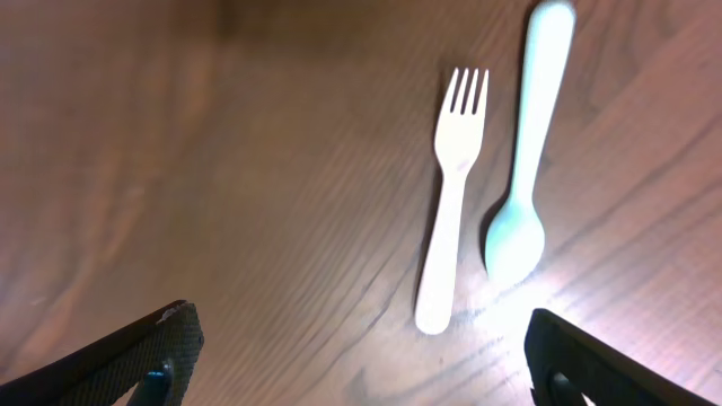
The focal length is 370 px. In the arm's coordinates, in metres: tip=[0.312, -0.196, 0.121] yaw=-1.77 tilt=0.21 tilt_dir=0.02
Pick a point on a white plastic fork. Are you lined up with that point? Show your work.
White plastic fork: at (459, 125)
Where the gripper would land: (369, 211)
Gap right in the picture ≈ 0.051 m
Gap up in the picture ≈ 0.052 m
Picture right, in the arm's axes = (cos(yaw), sin(yaw)) = (cos(-1.77), sin(-1.77)) = (-0.198, -0.980)
Picture up, in the arm's axes = (-sin(yaw), cos(yaw)) = (0.980, -0.198)
Move = gap right × picture right + gap up × picture up = 0.051 × (-0.198, -0.980) + 0.052 × (0.980, -0.198) = (0.041, -0.060) m
Goal = tip + move = (0.312, -0.196) + (0.041, -0.060) = (0.353, -0.256) m
Distance to move = √(0.041² + (-0.060)²) = 0.073 m
Lined up (within 0.02 m)? 0.073 ≥ 0.02, so no
